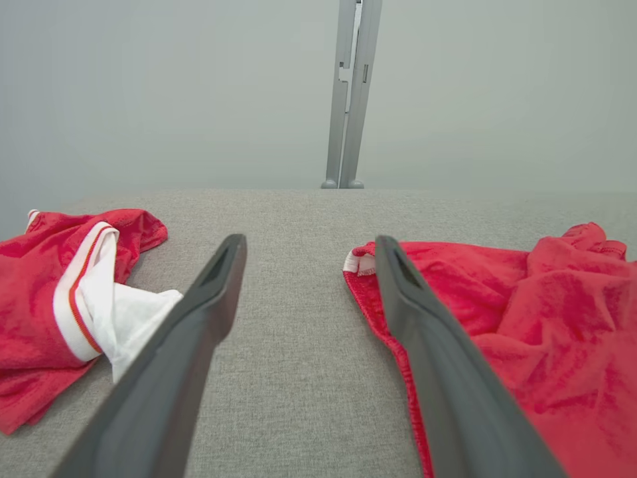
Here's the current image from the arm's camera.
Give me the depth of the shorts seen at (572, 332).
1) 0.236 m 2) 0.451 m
1)
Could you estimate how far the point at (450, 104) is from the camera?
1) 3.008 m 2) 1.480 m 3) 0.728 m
3)
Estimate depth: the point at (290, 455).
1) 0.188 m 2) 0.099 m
1)
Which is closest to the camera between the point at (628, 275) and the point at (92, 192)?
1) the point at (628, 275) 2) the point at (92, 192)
1)
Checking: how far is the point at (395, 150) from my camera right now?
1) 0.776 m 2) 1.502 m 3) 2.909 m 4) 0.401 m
1)
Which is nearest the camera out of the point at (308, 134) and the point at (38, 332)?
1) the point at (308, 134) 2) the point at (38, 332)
2)
